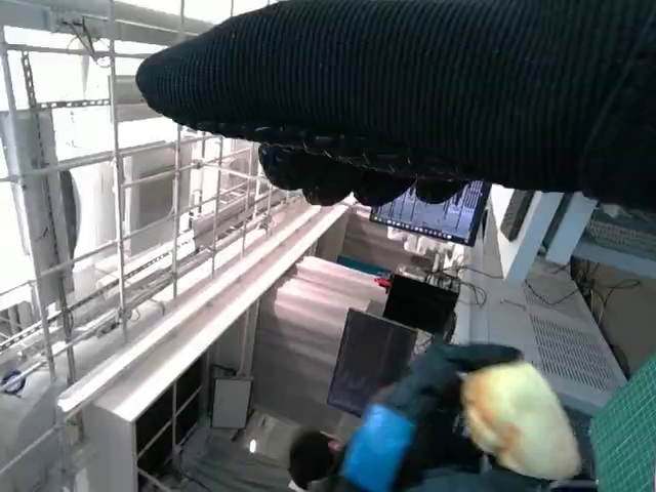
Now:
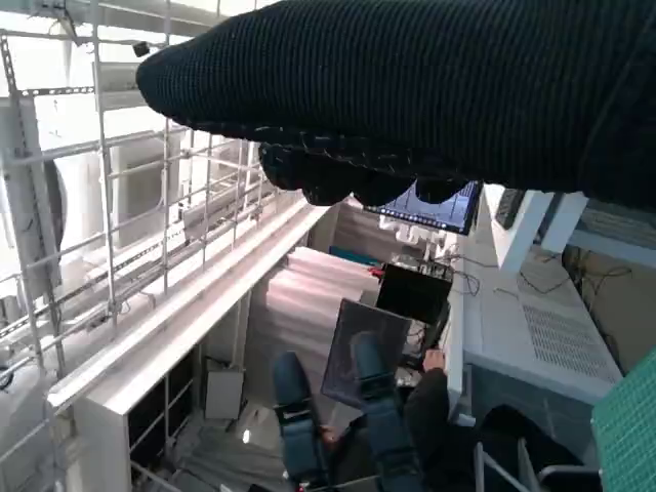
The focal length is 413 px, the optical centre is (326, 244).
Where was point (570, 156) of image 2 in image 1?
on the gripper
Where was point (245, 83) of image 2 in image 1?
on the gripper
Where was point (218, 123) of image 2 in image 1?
on the gripper
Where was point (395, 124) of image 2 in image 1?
on the gripper
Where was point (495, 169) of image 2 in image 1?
on the gripper
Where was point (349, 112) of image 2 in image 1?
on the gripper
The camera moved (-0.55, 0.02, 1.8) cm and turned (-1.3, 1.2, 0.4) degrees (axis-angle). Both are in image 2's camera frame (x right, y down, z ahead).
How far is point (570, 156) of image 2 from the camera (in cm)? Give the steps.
In image 1: it moves with the camera, so can't triangulate
Depth by eye ≈ 5.5 cm
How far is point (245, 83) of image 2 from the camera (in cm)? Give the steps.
In image 1: it moves with the camera, so can't triangulate
Depth by eye ≈ 7.0 cm
